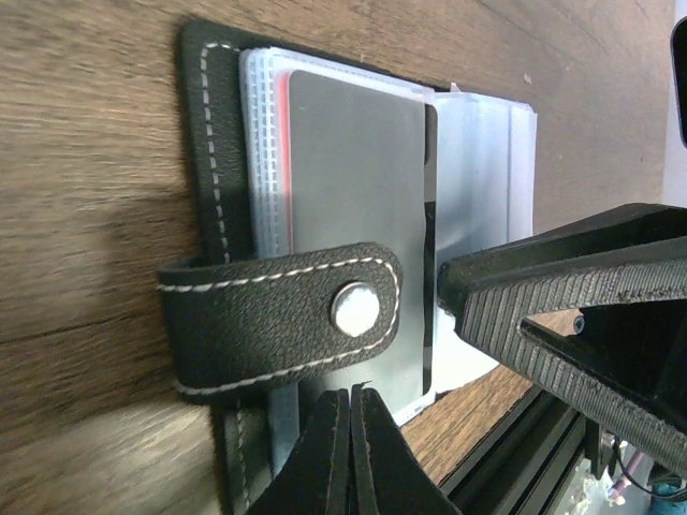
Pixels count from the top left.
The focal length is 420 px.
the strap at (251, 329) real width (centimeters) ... 2.1
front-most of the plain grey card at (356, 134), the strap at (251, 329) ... strap
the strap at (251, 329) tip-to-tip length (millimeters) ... 39
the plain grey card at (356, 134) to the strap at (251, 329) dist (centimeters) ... 5.4
